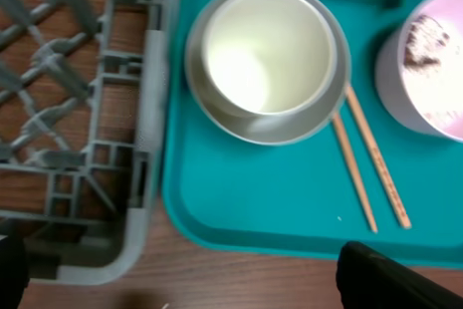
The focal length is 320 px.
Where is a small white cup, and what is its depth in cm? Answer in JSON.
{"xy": [268, 50], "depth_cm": 19.3}
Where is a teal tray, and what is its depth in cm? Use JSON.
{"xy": [259, 198], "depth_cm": 27.1}
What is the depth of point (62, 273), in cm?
16.1
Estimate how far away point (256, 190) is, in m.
0.271
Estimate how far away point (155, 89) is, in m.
0.170
